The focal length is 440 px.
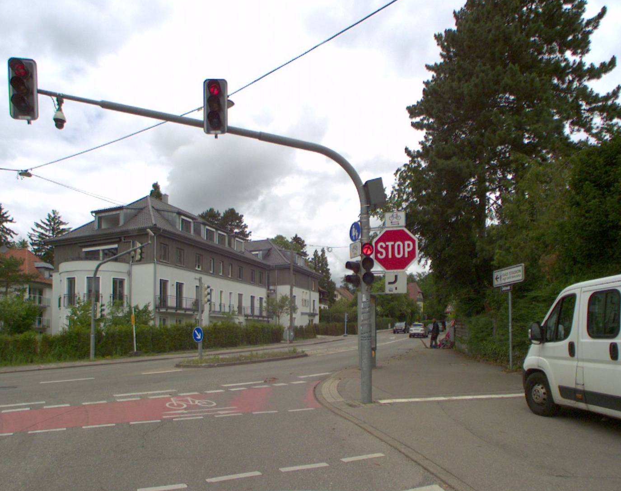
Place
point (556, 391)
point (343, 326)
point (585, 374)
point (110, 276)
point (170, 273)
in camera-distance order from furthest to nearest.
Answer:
point (343, 326), point (170, 273), point (110, 276), point (556, 391), point (585, 374)

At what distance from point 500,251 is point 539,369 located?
370 inches

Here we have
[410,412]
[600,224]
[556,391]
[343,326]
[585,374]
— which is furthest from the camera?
[343,326]

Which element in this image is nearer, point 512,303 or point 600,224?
point 600,224

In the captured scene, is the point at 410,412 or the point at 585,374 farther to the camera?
the point at 410,412

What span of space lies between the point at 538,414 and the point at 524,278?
6.45 m

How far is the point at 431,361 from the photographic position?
16662 mm

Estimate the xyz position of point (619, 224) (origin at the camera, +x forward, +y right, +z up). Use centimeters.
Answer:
(950, 618, 34)

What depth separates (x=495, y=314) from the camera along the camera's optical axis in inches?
646

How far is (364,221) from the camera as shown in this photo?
934cm

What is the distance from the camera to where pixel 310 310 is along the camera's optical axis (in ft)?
215

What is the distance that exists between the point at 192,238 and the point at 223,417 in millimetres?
34057

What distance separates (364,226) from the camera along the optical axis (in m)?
9.32

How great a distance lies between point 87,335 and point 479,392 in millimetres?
22622

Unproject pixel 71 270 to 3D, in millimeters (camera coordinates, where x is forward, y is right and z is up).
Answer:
(34211, -19355, -1918)

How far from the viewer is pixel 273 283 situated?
6002 cm

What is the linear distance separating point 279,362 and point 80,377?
26.2 feet

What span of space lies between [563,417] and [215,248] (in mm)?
38789

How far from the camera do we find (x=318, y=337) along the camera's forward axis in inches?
1965

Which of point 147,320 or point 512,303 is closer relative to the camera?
point 512,303

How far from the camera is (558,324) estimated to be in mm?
6962

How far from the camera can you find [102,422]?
6532mm

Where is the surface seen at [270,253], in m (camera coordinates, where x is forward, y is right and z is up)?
(63.72, -6.06, -1.29)
